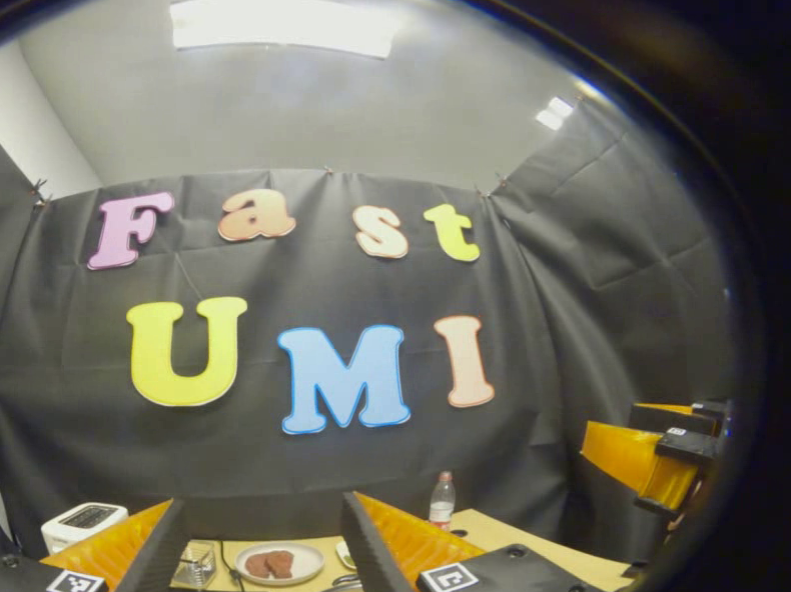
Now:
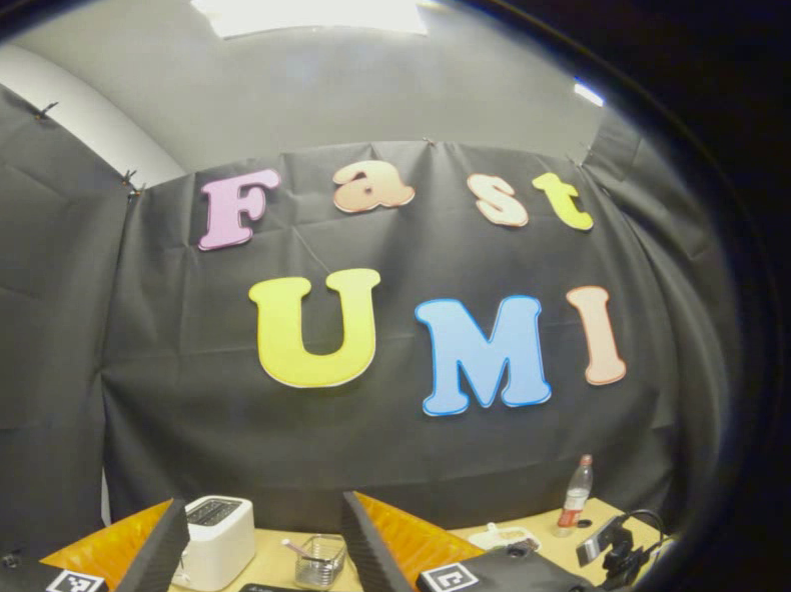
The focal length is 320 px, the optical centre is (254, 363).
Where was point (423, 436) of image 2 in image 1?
[282, 452]
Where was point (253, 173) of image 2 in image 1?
[150, 195]
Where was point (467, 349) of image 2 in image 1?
[325, 374]
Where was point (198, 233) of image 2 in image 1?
[89, 252]
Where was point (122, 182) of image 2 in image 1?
[31, 192]
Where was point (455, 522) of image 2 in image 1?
[316, 531]
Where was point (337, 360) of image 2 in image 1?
[201, 382]
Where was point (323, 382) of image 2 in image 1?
[188, 402]
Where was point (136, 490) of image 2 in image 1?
[25, 496]
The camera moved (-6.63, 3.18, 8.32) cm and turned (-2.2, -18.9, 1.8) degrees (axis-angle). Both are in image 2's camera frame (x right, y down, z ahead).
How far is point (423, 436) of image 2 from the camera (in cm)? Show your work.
In image 1: (282, 452)
Lens distortion: too large to triangulate
Depth by eye ~ 69.8 cm
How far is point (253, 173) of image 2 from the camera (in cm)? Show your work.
In image 1: (150, 195)
Lens distortion: too large to triangulate
Depth by eye ~ 102.5 cm
